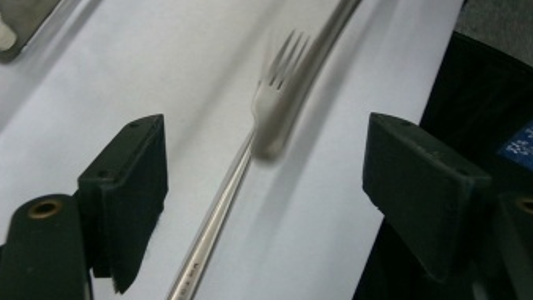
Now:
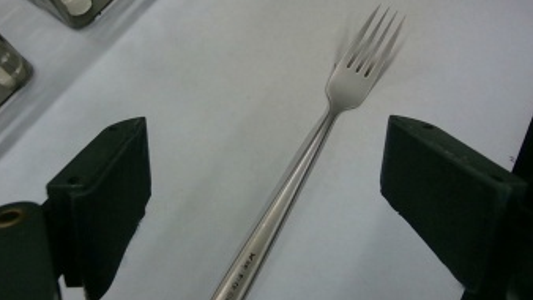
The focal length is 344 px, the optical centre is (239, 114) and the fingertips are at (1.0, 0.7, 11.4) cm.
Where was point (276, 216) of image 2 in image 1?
[213, 229]
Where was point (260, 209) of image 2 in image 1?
[200, 223]
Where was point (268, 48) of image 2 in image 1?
[198, 70]
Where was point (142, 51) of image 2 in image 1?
[76, 82]
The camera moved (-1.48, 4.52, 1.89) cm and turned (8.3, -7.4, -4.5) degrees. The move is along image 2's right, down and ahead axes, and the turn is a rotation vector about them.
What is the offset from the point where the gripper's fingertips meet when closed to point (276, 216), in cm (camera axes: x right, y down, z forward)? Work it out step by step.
In image 1: (213, 229)
Lens distortion: small
Corrected for the turn = (213, 229) rotated by (-8.3, 7.4, 4.5) degrees = (246, 286)
Shift in y = 286 - 216 = 70 px
Pixels from centre = 286 - 114 = 172 px
Depth = (focal length * move down - pixels from centre * move ahead) / shift = (344 * 4.52 - 172 * 1.89) / 70 = (1554.88 - 325.08) / 70 = 1229.8 / 70 = 17.6 cm
Right of the camera = (x - centre x) * depth / focal length = (276 - 239) * 17.6 / 344 = 1.9 cm
Down from the camera = (y - centre y) * depth / focal length = (216 - 114) * 17.6 / 344 = 5.2 cm
Offset = (right, down, depth) - fingertips = (1.9, 5.2, 17.6) - (1.0, 0.7, 11.4) = (0.9, 4.5, 6.2) cm
Between the fingers? no
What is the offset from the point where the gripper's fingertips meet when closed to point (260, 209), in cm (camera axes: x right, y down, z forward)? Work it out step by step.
In image 1: (200, 223)
Lens distortion: small
Corrected for the turn = (200, 223) rotated by (-8.3, 7.4, 4.5) degrees = (233, 278)
Shift in y = 278 - 209 = 69 px
Pixels from centre = 278 - 114 = 164 px
Depth = (focal length * move down - pixels from centre * move ahead) / shift = (344 * 4.52 - 164 * 1.89) / 69 = (1554.88 - 309.96) / 69 = 1244.92 / 69 = 18.0 cm
Right of the camera = (x - centre x) * depth / focal length = (260 - 239) * 18.0 / 344 = 1.1 cm
Down from the camera = (y - centre y) * depth / focal length = (209 - 114) * 18.0 / 344 = 5.0 cm
Offset = (right, down, depth) - fingertips = (1.1, 5.0, 18.0) - (1.0, 0.7, 11.4) = (0.1, 4.3, 6.6) cm
Between the fingers? no
